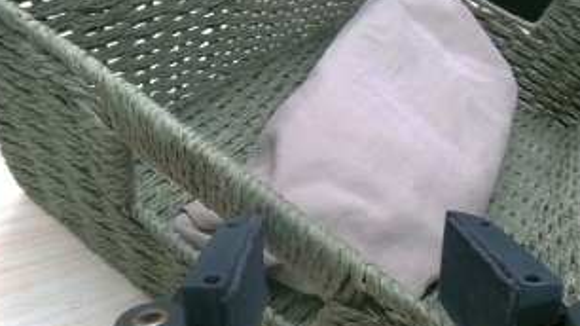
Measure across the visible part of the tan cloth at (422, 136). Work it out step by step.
True size ≈ 13.8 cm
Endpoints: (321, 61), (491, 188)
Size in pixels = √((491 - 321)² + (188 - 61)²) = 212 px
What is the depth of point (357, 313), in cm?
9.9
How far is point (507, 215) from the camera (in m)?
0.30
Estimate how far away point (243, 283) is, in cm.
7.7
